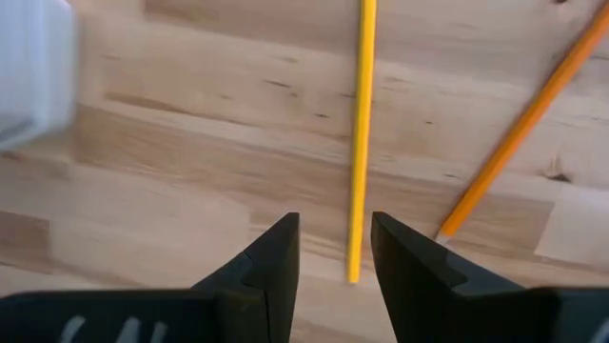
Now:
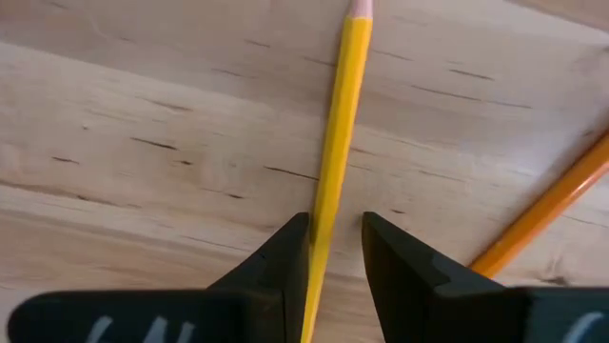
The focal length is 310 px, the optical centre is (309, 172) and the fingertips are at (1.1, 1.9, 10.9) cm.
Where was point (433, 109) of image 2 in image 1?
[442, 49]
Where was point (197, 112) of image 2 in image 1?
[300, 62]
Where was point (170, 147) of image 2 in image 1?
[286, 85]
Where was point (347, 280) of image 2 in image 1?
[393, 178]
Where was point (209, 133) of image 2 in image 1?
[308, 75]
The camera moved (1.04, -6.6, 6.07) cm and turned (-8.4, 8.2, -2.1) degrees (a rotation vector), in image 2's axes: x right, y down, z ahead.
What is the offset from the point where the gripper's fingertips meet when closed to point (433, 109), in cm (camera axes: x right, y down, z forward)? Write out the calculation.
Same point in image 1: (442, 49)
Lens distortion: small
Without the rotation = (442, 49) rotated by (8.4, -8.2, 2.1) degrees = (405, 5)
Parallax in y = 5 - 109 = -104 px
Pixels from centre = 5 - 172 = -167 px
Depth = (focal length * move down - pixels from centre * move ahead) / parallax = (310 * (-6.6) - (-167) * 6.07) / (-104) = (-2046 - (-1013.69)) / (-104) = -1032.31 / (-104) = 9.9 cm
Right of the camera = (x - centre x) * depth / focal length = (433 - 309) * 9.9 / 310 = 4.0 cm
Down from the camera = (y - centre y) * depth / focal length = (109 - 172) * 9.9 / 310 = -2.0 cm
Offset = (right, down, depth) - fingertips = (4.0, -2.0, 9.9) - (1.1, 1.9, 10.9) = (2.9, -3.9, -1.0) cm
Between the fingers? no
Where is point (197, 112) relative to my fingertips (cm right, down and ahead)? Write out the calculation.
Same point in image 1: (300, 62)
Lens distortion: small
Without the rotation = (300, 62) rotated by (8.4, -8.2, 2.1) degrees = (258, 4)
Parallax in y = 4 - 112 = -108 px
Pixels from centre = 4 - 172 = -168 px
Depth = (focal length * move down - pixels from centre * move ahead) / parallax = (310 * (-6.6) - (-168) * 6.07) / (-108) = (-2046 - (-1019.76)) / (-108) = -1026.24 / (-108) = 9.5 cm
Right of the camera = (x - centre x) * depth / focal length = (197 - 309) * 9.5 / 310 = -3.4 cm
Down from the camera = (y - centre y) * depth / focal length = (112 - 172) * 9.5 / 310 = -1.8 cm
Offset = (right, down, depth) - fingertips = (-3.4, -1.8, 9.5) - (1.1, 1.9, 10.9) = (-4.5, -3.7, -1.4) cm
Between the fingers? no
